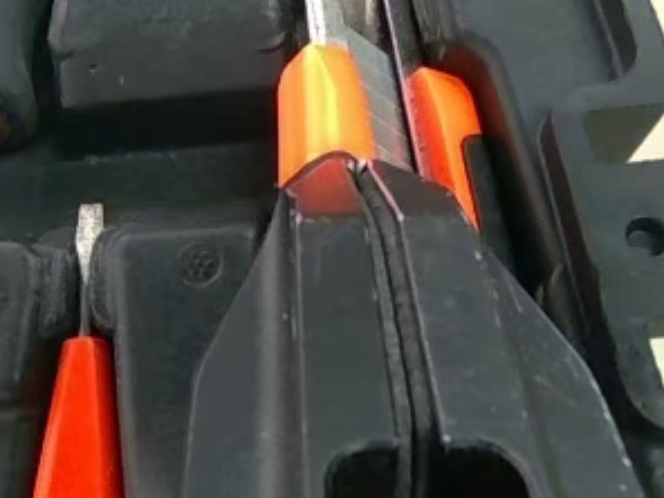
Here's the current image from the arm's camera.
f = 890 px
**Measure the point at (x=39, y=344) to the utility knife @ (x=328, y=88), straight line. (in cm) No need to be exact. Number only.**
5

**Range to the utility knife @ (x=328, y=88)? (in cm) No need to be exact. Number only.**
12

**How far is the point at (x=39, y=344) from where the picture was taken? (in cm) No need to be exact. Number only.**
11

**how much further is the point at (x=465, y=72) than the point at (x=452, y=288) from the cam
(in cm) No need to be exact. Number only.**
6

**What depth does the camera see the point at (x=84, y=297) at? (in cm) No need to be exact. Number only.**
12

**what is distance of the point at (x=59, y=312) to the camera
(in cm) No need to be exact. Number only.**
11

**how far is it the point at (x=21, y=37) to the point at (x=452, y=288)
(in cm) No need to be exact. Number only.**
9

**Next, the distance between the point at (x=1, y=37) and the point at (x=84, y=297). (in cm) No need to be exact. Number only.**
4

